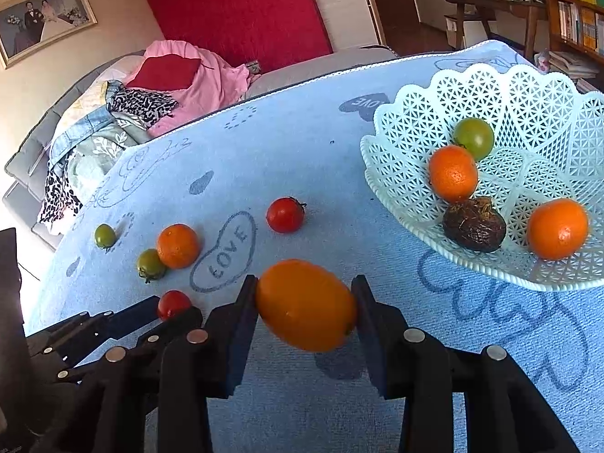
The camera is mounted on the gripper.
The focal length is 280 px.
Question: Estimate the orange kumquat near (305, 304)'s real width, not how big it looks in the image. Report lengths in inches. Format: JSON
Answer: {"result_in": 1.7}

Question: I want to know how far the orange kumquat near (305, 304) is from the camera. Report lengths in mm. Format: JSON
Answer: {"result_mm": 100}

